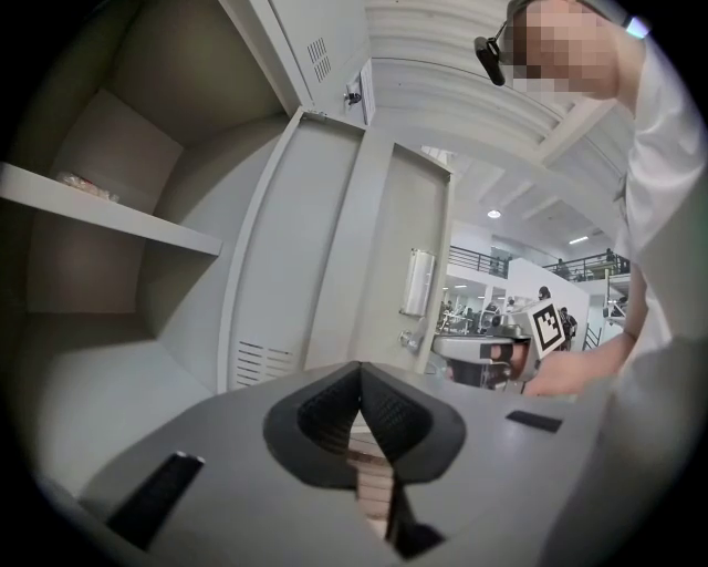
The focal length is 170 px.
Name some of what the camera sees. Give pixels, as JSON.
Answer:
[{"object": "shelf", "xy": [99, 209]}]

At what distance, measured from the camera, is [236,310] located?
0.541 feet

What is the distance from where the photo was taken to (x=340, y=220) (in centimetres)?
17.9

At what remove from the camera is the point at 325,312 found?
0.176 meters

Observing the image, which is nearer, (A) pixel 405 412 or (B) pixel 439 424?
(B) pixel 439 424

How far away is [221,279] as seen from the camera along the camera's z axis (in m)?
0.179

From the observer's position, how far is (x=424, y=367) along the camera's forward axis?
0.670 ft

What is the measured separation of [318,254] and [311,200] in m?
0.064

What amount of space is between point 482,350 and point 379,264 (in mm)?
170

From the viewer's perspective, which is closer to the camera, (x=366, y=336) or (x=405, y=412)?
(x=405, y=412)

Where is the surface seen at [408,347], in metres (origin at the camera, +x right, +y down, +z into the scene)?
(0.070, 0.087, 0.209)

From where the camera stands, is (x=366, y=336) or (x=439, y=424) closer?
(x=439, y=424)

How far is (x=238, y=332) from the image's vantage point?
16.6 centimetres

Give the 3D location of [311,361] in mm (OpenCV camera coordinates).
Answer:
(-50, 88, 173)

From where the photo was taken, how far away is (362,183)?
7.26 inches

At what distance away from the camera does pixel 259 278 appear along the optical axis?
17.0cm

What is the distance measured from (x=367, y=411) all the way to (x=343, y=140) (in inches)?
11.50

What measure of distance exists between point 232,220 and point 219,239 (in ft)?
0.099
